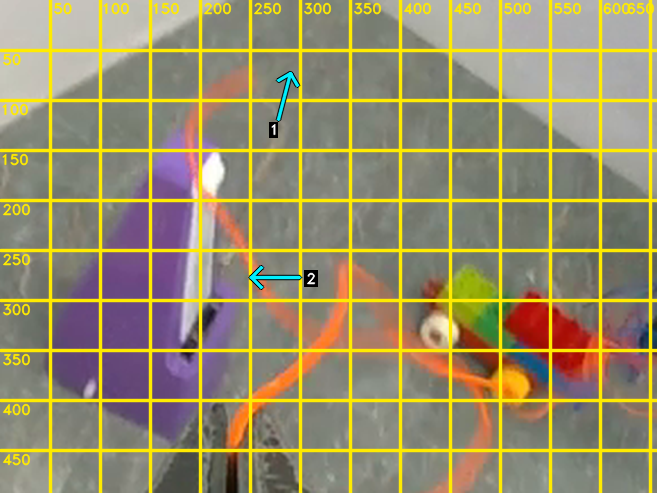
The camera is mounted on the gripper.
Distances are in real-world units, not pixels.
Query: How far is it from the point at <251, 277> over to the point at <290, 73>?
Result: 24.4 centimeters
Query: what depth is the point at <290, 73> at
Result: 89.7 centimeters
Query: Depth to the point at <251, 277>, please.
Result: 73.3 centimeters
